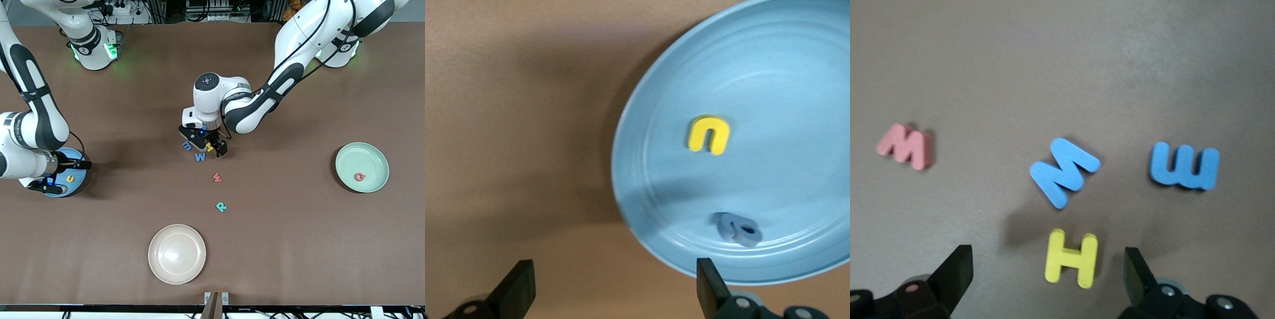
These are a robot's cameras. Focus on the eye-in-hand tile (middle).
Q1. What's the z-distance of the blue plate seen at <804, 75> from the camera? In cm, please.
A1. 16.5 cm

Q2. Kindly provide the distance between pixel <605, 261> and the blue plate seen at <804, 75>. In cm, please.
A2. 20.3 cm

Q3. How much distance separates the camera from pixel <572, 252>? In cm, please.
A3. 23.7 cm

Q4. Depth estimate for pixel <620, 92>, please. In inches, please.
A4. 7.0 in

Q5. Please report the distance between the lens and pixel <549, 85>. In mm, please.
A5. 176 mm

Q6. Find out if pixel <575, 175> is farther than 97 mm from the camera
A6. yes

